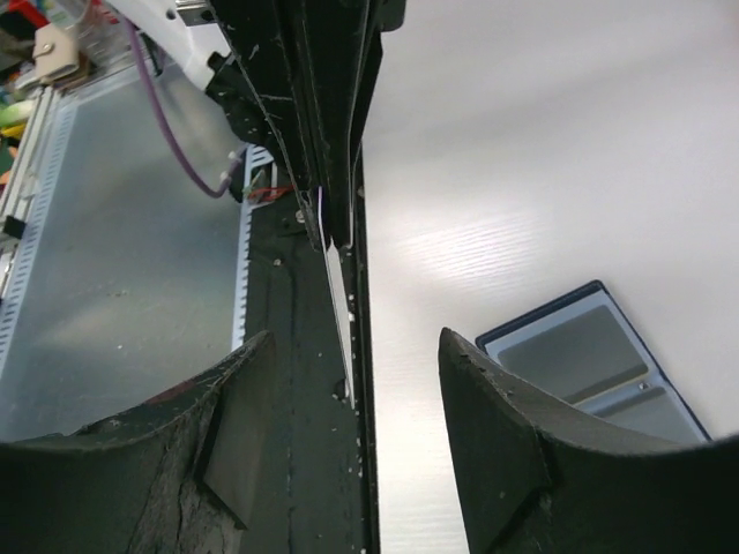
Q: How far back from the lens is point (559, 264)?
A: I'd estimate 35.3 centimetres.
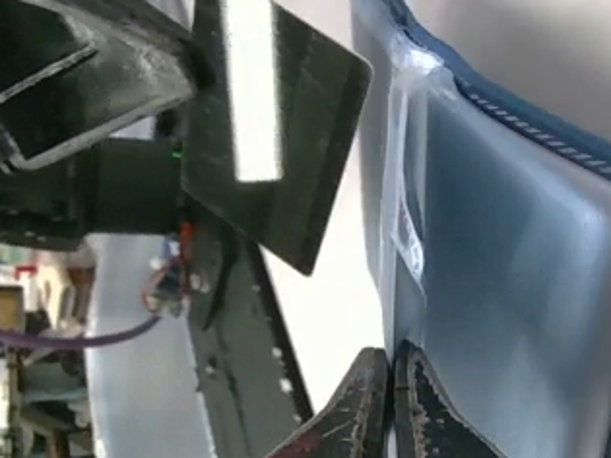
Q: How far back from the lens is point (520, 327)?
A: I'd estimate 14.0 centimetres.
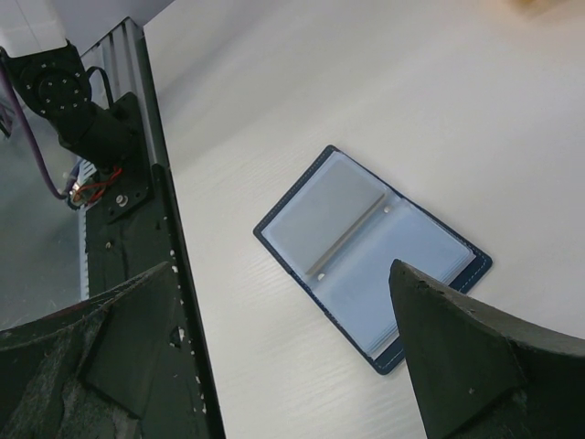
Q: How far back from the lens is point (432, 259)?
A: I'd estimate 23.7 centimetres.
